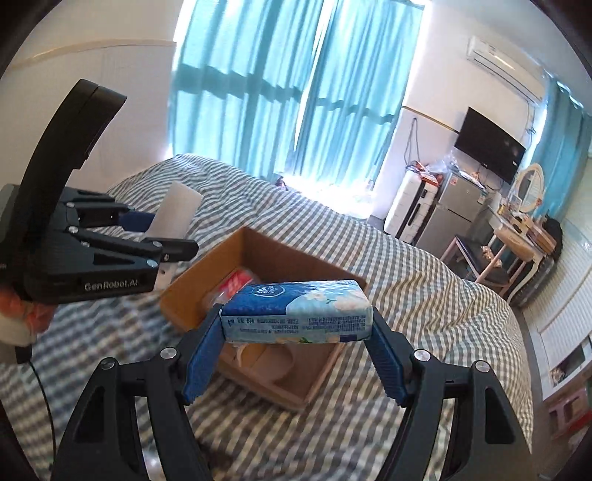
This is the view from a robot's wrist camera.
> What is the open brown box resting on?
It is resting on a bed covered with checked bedding.
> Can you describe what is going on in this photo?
A gripper is holding a blue and white floral packet above an open brown box with a few items in it, on a bed with checked bedding. Another hand-held gripper reaches in from the left. Behind the bed are bright turquoise curtains, a wall-mounted TV, an air conditioner, a small fridge and a dressing table with a mirror.
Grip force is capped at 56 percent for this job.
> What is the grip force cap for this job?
The grip force is capped at 56 percent.
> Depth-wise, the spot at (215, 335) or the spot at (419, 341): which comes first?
The spot at (215, 335).
